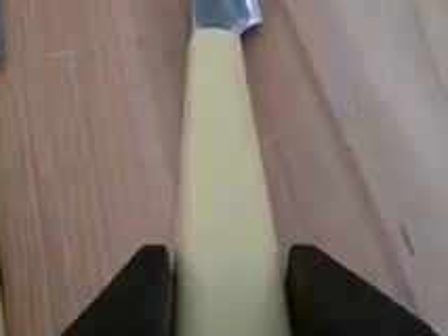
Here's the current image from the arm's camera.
Depth comparison of the spot at pixel (162,265) and the spot at pixel (394,246): the farther is the spot at pixel (394,246).
Weighing the spot at pixel (356,139) against the yellow-handled knife at (221,236) for camera distance, the nearer is the yellow-handled knife at (221,236).
Checking the spot at pixel (202,236) against the spot at pixel (263,80), the one with less depth is the spot at pixel (202,236).
In camera coordinates, the spot at pixel (141,68) has a depth of 14.1 cm.
The depth of the spot at pixel (70,244) is 12.0 cm.
Taking depth into account, the spot at pixel (263,80) and the yellow-handled knife at (221,236) are 4.7 cm apart.
